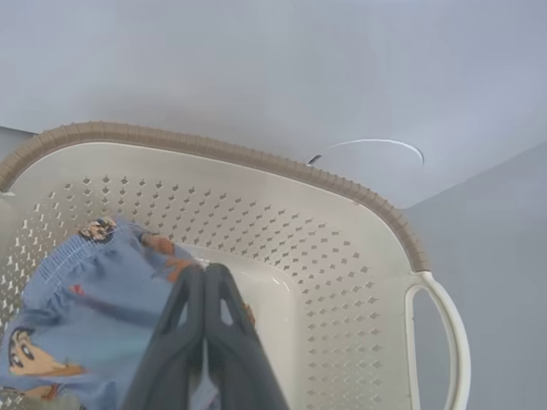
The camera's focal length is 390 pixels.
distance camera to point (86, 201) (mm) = 265
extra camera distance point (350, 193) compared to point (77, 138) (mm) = 78
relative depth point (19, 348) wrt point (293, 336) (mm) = -143
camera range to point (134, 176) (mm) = 258
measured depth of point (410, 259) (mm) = 275
